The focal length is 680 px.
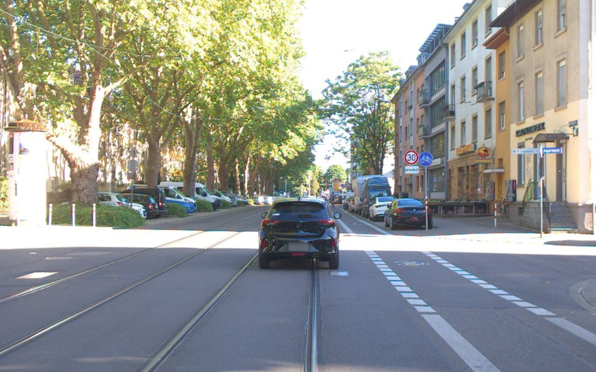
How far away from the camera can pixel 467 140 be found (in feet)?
158

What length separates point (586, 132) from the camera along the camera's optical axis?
2554 cm

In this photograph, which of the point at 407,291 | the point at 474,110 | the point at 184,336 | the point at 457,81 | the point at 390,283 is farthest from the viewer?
the point at 457,81

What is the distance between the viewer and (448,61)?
5485 centimetres

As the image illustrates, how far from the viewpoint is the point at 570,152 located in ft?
87.2

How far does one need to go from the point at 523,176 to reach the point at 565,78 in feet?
22.7

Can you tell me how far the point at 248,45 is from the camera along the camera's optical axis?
1331 inches

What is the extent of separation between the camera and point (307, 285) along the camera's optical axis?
1169 cm

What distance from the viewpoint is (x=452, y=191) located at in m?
52.7

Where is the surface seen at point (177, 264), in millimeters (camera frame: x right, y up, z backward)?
(-2696, -1668, -15383)

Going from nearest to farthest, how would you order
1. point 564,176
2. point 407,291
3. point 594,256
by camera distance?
1. point 407,291
2. point 594,256
3. point 564,176

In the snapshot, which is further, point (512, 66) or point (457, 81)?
point (457, 81)

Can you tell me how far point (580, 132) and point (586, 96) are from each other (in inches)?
53.3

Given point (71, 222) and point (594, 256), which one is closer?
point (594, 256)

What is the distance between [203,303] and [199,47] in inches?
847

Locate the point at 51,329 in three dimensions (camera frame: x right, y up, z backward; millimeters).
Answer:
(-2837, -1583, -8034)

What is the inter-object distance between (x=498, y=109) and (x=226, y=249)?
84.1 feet

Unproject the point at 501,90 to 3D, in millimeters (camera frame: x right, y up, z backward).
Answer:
(11848, 5299, -39286)

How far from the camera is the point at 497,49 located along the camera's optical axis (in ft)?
132

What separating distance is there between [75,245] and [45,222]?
9500 millimetres

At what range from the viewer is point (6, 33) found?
111ft

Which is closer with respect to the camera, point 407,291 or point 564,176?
point 407,291

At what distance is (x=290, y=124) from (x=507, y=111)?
39609 millimetres
